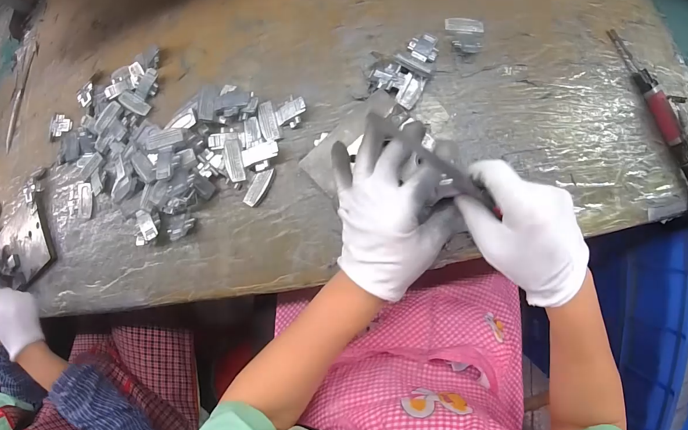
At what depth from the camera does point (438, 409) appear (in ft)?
0.89

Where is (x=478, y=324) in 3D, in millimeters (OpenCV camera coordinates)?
(166, 135, 407)

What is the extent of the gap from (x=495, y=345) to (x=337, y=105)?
34.0 centimetres

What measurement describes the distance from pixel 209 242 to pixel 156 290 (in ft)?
0.34

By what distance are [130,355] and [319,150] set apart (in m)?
0.53

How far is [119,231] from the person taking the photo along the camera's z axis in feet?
1.34

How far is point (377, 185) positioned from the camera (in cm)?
28.6

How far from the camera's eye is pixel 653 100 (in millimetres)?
334

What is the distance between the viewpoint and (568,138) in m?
0.36

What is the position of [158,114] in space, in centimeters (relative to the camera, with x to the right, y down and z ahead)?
(-24.3, -13.3, 40.8)

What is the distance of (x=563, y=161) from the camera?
36.3cm

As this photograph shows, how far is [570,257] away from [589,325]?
0.07m

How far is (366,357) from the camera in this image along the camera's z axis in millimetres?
403

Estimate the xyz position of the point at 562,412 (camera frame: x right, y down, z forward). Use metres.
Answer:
(0.217, 0.196, 0.268)

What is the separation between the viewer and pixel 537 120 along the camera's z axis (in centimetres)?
36.8

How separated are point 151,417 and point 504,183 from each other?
0.64 m

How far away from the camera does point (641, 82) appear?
0.34m
